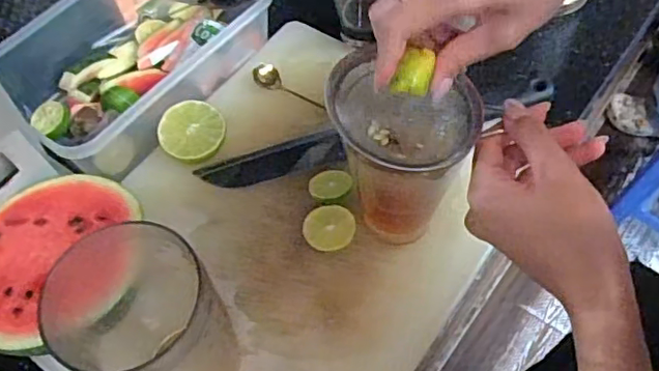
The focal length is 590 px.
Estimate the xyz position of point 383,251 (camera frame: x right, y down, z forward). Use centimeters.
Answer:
(4.4, 5.3, 47.8)

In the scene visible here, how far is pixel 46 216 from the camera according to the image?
1.425 feet

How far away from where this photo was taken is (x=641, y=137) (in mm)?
1540

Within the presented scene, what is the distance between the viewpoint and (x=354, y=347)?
1.448 ft

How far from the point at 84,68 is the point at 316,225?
302mm

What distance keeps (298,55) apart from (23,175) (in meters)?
0.276

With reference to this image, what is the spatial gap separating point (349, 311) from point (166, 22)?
1.203ft

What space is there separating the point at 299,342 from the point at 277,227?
0.100m

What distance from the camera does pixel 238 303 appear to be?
0.462 meters

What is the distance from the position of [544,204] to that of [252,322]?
0.240m

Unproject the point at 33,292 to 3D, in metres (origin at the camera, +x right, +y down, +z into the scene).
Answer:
(-0.197, 0.072, 0.394)

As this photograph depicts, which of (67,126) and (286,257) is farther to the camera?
(67,126)

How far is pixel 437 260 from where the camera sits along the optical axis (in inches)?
18.71

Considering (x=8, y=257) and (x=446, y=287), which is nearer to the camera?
(x=8, y=257)

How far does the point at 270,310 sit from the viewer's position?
45.8 cm

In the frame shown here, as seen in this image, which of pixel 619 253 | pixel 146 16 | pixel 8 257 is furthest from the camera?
pixel 146 16

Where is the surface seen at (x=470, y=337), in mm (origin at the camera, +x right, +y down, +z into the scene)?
(309, 331, 1290)

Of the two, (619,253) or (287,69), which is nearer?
(619,253)

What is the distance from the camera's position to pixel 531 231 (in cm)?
32.2

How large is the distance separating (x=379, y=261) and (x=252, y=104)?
202 mm

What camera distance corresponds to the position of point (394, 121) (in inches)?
15.96

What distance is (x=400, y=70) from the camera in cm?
34.6

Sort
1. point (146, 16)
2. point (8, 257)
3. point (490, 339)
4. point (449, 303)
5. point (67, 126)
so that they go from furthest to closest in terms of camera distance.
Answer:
point (490, 339), point (146, 16), point (67, 126), point (449, 303), point (8, 257)
